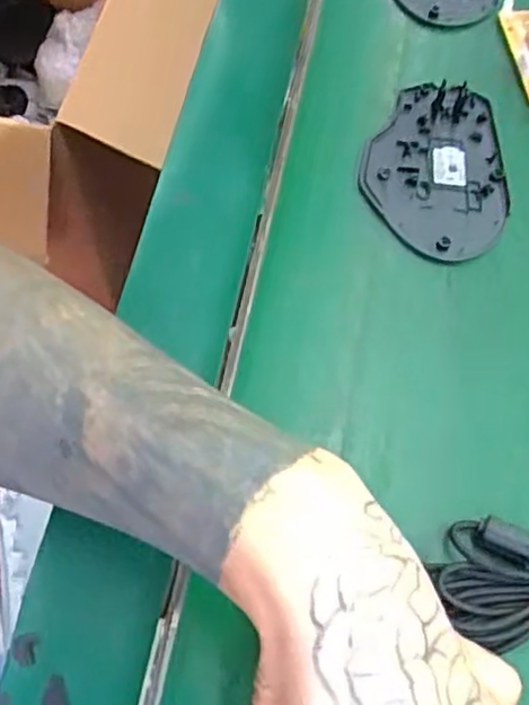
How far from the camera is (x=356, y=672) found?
0.188m

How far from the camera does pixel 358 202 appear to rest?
366 millimetres

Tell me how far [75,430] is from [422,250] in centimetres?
20.6

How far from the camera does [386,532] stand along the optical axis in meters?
0.212

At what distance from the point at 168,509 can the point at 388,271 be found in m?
0.187

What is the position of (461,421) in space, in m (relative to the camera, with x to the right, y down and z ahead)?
(0.086, 0.030, 0.318)

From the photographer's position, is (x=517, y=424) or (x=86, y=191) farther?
(x=86, y=191)

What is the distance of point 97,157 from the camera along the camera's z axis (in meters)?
0.514

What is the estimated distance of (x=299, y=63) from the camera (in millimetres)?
406

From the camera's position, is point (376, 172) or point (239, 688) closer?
point (239, 688)

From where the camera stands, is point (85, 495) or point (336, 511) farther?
point (85, 495)

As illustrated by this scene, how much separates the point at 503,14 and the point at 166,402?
0.345 metres

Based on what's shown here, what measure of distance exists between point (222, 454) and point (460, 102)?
0.275m

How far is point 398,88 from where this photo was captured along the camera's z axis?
0.401m

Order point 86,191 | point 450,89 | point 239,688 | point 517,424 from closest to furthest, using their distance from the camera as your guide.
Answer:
1. point 239,688
2. point 517,424
3. point 450,89
4. point 86,191

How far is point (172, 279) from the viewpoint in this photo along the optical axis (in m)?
0.362

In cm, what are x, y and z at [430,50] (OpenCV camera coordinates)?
(9.6, -17.6, 42.0)

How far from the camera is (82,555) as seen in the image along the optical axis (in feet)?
0.932

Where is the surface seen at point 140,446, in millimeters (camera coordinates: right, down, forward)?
(-36, 27, 214)

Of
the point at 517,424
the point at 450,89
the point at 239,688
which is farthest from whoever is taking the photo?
the point at 450,89

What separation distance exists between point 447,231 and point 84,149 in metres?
0.278

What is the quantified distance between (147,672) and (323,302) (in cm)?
17.5

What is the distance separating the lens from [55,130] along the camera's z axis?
1.655ft
